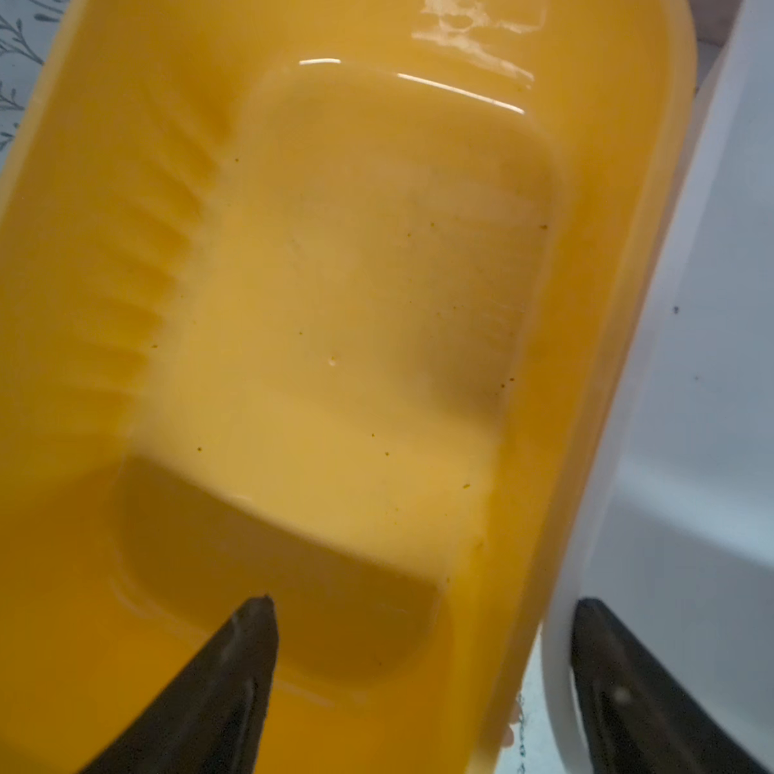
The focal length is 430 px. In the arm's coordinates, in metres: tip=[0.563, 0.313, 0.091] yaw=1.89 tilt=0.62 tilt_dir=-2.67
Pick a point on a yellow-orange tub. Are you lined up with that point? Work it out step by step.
Yellow-orange tub: at (270, 375)
Spot straight below the gripper: (443, 554)
Offset right in the image ≈ -0.068 m
Offset up in the image ≈ 0.064 m
Image right, in the arm's axes = (cos(yaw), sin(yaw)) = (cos(1.89), sin(1.89)) = (-0.314, 0.949)
Image up, in the arm's axes = (-sin(yaw), cos(yaw)) = (-0.949, -0.314)
Move = offset right · image right + offset up · image up = -0.068 · (-0.314, 0.949) + 0.064 · (-0.949, -0.314) = (-0.039, -0.085) m
Goal = tip + move = (0.563, 0.313) + (-0.039, -0.085) = (0.524, 0.228) m
Length of the move = √((-0.039)² + (-0.085)²) = 0.094 m
Lined up (within 0.02 m)? 0.094 ≥ 0.02, so no
